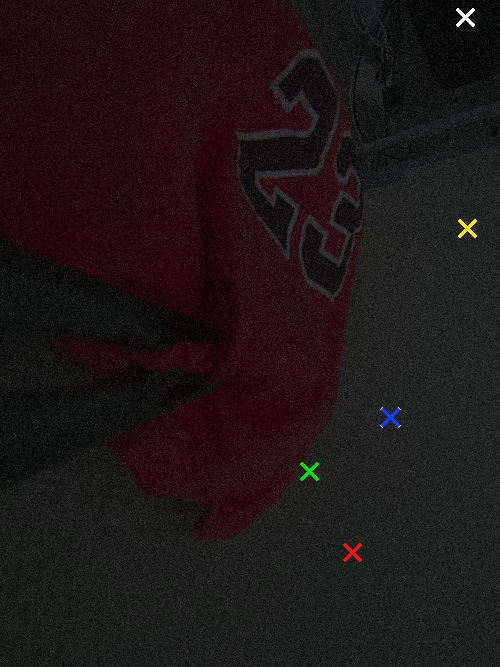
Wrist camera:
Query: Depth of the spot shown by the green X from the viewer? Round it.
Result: Approximately 0.25 m.
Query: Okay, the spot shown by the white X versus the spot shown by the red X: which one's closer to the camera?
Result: The spot shown by the red X.
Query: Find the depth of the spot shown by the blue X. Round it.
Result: Approximately 0.60 m.
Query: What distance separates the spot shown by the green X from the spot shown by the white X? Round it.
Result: Approximately 2.03 m.
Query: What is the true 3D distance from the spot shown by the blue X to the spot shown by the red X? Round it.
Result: Approximately 0.24 m.
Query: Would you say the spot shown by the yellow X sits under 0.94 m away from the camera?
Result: Yes.
